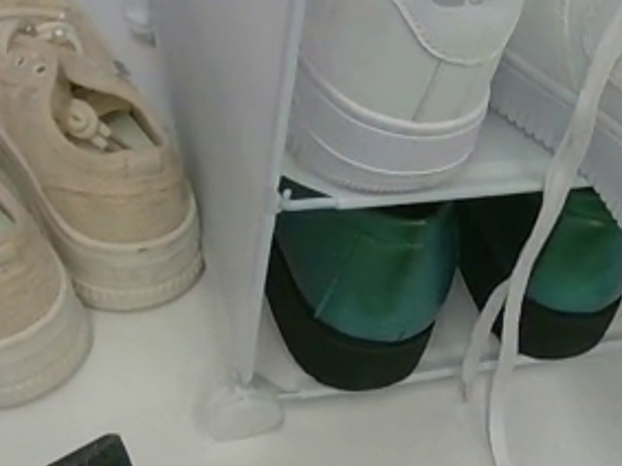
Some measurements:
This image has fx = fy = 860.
Say the depth of the spot at pixel (x=535, y=297). Round it.
44 cm

I want to know how far the spot at pixel (x=126, y=256) is from the camera. Round it.
44 cm

depth from camera for the spot at pixel (x=519, y=161)
Round it.
35 cm

Which is further off, the spot at pixel (x=376, y=18) or the spot at pixel (x=260, y=385)?
the spot at pixel (x=260, y=385)

I want to know how far the spot at pixel (x=104, y=135) is from the camera. Round it.
46 cm

what depth is the spot at pixel (x=557, y=328) at
Round it.
44 cm

